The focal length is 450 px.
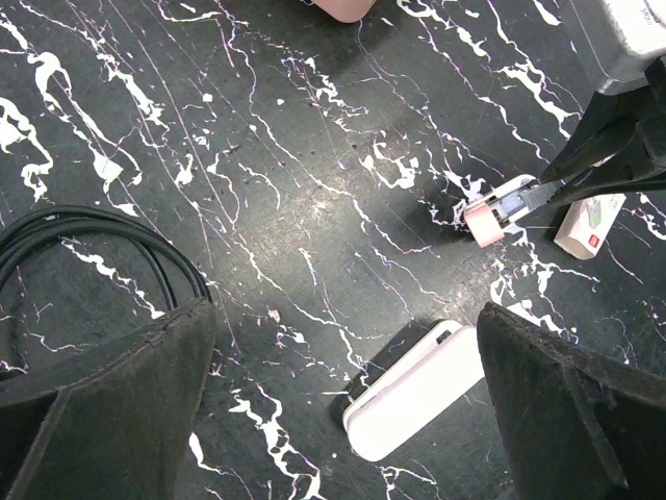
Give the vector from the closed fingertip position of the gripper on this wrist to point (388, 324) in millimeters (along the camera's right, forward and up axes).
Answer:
(35, 162, -33)

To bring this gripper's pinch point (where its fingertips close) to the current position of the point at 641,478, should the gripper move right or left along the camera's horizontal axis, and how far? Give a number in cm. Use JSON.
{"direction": "right", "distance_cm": 4.1}

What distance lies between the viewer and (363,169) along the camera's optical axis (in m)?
0.319

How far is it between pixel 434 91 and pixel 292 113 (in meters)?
0.107

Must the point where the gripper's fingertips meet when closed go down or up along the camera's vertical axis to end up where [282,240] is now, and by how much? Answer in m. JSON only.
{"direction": "up", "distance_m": 0.026}

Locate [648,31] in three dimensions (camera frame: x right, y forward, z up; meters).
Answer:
(0.094, 0.129, 0.065)

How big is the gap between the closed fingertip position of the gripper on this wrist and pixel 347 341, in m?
0.163

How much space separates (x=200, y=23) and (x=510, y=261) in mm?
277

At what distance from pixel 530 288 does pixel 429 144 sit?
0.130 m

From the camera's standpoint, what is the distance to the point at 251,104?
312 mm

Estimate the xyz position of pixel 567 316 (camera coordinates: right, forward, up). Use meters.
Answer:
(0.177, 0.330, -0.050)

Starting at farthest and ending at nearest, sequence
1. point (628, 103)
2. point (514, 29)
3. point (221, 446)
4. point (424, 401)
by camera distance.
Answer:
point (514, 29) > point (221, 446) > point (424, 401) > point (628, 103)

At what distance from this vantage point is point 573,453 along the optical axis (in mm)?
82

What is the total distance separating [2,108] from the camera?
291mm

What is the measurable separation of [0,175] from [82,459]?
0.278m

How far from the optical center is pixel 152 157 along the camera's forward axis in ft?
0.985

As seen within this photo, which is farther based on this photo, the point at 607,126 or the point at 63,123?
the point at 63,123

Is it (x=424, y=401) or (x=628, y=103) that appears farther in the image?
(x=424, y=401)

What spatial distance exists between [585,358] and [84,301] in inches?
11.24

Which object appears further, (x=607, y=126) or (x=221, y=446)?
(x=221, y=446)

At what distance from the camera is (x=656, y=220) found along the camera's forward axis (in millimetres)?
348

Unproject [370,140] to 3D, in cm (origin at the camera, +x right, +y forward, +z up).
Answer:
(2.7, 32.2, 7.8)

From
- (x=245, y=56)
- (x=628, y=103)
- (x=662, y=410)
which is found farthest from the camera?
(x=245, y=56)

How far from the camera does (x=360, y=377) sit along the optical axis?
0.305 meters

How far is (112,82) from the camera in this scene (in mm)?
301

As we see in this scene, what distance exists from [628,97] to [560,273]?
163 mm

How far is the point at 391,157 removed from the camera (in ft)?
1.059
